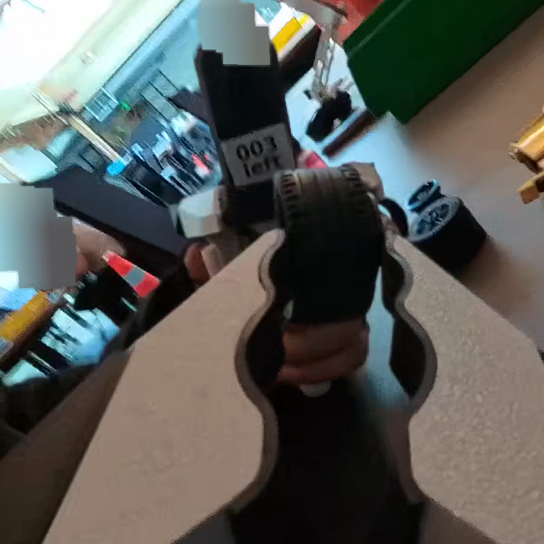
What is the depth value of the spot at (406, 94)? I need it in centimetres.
Around 64.2cm
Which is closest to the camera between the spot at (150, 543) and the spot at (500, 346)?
The spot at (150, 543)
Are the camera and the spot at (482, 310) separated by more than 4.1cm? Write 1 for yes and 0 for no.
1
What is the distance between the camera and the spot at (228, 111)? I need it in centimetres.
Around 32.4cm
